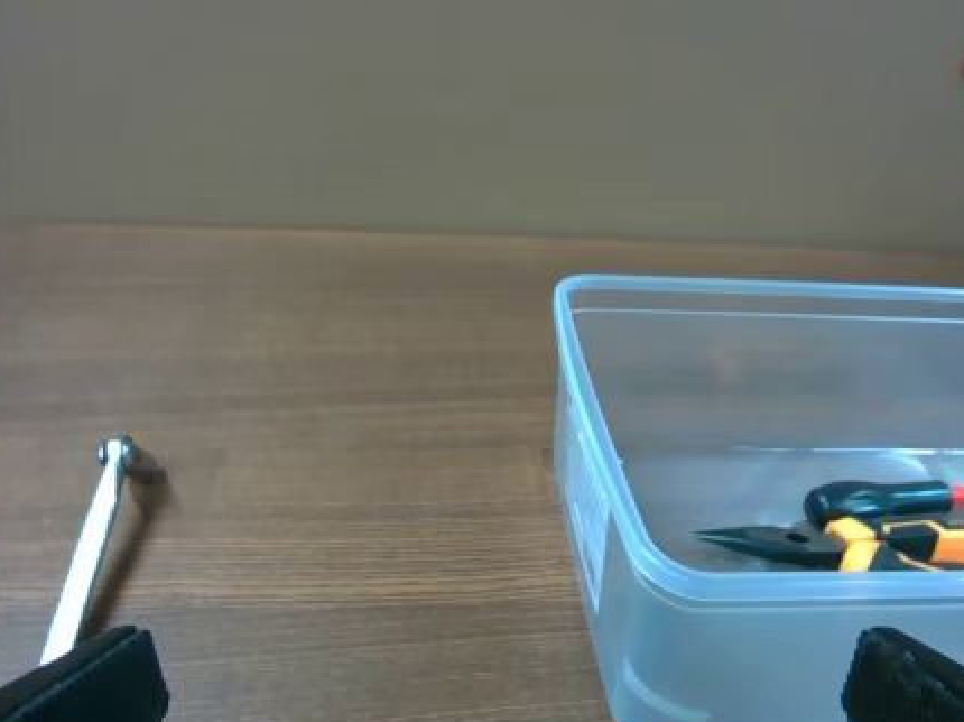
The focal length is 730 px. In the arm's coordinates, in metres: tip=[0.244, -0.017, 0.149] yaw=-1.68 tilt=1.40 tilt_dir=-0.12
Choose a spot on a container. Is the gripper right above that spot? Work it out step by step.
Container: at (756, 389)
Where the gripper would land: below the picture
Error right in the picture ≈ 0.135 m
Error up in the picture ≈ 0.250 m
Picture right, in the arm's axes = (cos(yaw), sin(yaw)) = (cos(-1.68), sin(-1.68)) = (-0.109, -0.994)
Picture up, in the arm's axes = (-sin(yaw), cos(yaw)) = (0.994, -0.109)
Move = error right × picture right + error up × picture up = 0.135 × (-0.109, -0.994) + 0.250 × (0.994, -0.109) = (0.234, -0.161) m
New position = tip + move = (0.244, -0.017) + (0.234, -0.161) = (0.478, -0.178) m
Distance to move = √(0.234² + (-0.161)²) = 0.284 m
Lined up (within 0.02 m)? 0.284 ≥ 0.02, so no
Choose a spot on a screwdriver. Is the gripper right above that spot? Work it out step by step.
Screwdriver: at (864, 501)
Where the gripper would land: below the picture
Error right in the picture ≈ 0.180 m
Error up in the picture ≈ 0.197 m
Picture right, in the arm's axes = (cos(yaw), sin(yaw)) = (cos(-1.68), sin(-1.68)) = (-0.109, -0.994)
Picture up, in the arm's axes = (-sin(yaw), cos(yaw)) = (0.994, -0.109)
Move = error right × picture right + error up × picture up = 0.180 × (-0.109, -0.994) + 0.197 × (0.994, -0.109) = (0.176, -0.200) m
New position = tip + move = (0.244, -0.017) + (0.176, -0.200) = (0.420, -0.217) m
Distance to move = √(0.176² + (-0.200)²) = 0.266 m
Lined up (within 0.02 m)? 0.266 ≥ 0.02, so no
